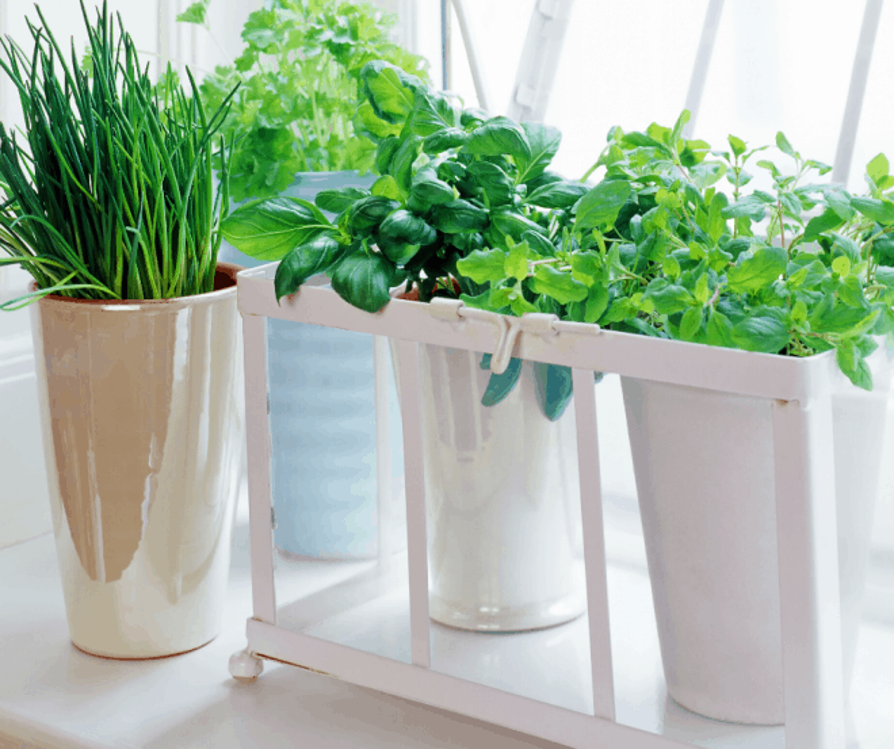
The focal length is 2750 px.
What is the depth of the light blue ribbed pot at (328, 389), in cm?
149.8
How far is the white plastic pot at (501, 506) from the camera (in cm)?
140.1
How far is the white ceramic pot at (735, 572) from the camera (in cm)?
133.2
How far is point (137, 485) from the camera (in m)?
1.472
